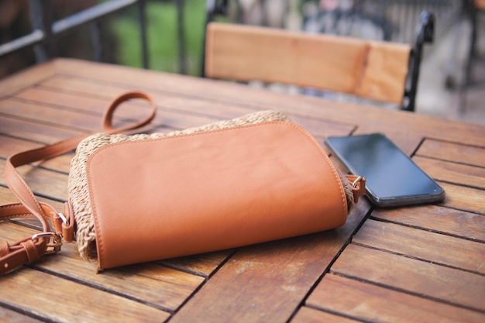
What would you say the width of the metal buckle @ (52, 242) is, in cm? Digits only.
Answer: 2.5
What would you say the width of the black smartphone is, in cm? Digits only.
Answer: 6.0
In the real world, how long is the leather flap, in cm? Digits only.
Answer: 22.5
What depth would a depth sensor at the camera report for the black smartphone, in cm? Digits only.
Answer: 95.5
